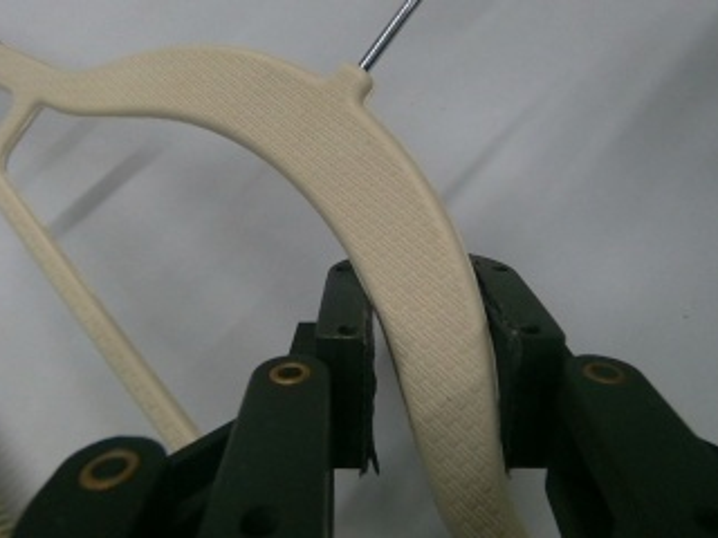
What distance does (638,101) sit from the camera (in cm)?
14.1

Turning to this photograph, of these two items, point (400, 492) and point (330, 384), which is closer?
point (330, 384)

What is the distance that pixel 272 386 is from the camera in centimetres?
6.5

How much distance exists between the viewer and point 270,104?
8.2cm

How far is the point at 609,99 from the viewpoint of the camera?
143 mm

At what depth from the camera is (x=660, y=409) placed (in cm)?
6.0

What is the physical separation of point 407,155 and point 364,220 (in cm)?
1.2

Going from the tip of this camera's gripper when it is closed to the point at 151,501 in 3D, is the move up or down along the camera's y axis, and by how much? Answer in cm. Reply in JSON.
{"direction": "down", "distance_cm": 1.8}

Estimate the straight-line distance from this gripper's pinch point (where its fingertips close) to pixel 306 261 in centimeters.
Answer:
3.3

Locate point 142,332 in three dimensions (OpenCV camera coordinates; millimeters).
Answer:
(-57, 17, 130)

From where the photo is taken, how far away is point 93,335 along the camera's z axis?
126 mm

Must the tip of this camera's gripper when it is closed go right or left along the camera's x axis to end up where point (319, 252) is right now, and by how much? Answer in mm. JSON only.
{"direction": "left", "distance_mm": 22}

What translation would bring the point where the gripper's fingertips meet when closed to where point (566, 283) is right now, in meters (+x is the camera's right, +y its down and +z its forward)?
(0.041, -0.004, 0.009)

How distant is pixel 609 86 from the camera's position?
145 millimetres

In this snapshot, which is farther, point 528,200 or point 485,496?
point 528,200

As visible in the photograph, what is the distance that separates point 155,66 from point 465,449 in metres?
0.088

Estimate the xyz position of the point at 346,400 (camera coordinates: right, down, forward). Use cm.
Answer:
(-0.2, 2.0, 7.3)

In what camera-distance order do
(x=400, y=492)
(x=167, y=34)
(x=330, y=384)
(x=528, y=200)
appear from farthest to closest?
(x=167, y=34), (x=528, y=200), (x=400, y=492), (x=330, y=384)

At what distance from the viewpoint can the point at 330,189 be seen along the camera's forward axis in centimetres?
7.9

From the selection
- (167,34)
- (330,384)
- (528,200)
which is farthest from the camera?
(167,34)

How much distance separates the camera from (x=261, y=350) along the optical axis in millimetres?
124

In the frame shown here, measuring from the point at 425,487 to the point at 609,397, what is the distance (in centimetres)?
5.7

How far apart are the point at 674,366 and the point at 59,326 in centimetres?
15.7

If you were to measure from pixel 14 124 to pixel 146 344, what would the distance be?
6.1 cm

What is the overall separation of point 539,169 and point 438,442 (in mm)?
90

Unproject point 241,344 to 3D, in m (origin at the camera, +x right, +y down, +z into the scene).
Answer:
(-0.030, 0.019, 0.125)

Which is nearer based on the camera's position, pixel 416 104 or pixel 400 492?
pixel 400 492
